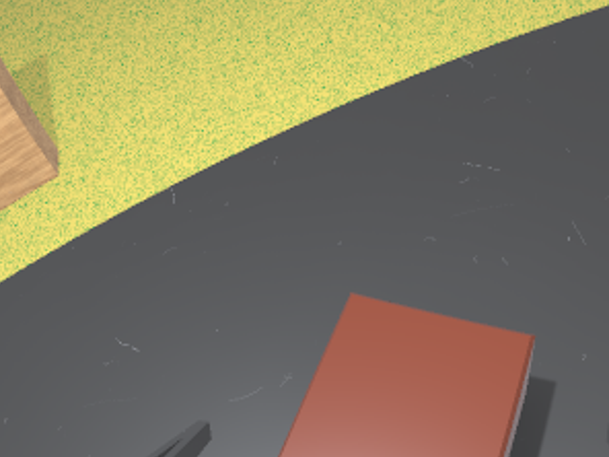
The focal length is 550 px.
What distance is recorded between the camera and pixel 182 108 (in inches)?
69.18

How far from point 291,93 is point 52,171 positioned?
81.8cm

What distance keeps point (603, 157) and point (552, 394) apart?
12.3cm

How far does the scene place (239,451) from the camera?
0.191 metres

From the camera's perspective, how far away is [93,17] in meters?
2.557

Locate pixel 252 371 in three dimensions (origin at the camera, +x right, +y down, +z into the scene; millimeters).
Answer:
(-22, 55, 211)

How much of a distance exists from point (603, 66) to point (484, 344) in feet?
0.705

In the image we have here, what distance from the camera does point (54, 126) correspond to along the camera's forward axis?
6.368ft

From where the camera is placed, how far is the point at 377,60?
1.654 meters

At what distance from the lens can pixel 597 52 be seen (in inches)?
11.08

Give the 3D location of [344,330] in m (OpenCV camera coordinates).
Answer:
(0.011, 0.029, 0.159)

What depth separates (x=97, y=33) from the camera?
2.392 m

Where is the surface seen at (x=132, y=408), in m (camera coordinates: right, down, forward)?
(-0.073, 0.072, 0.215)

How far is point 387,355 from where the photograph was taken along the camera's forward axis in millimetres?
150

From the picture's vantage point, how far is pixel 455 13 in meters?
1.745
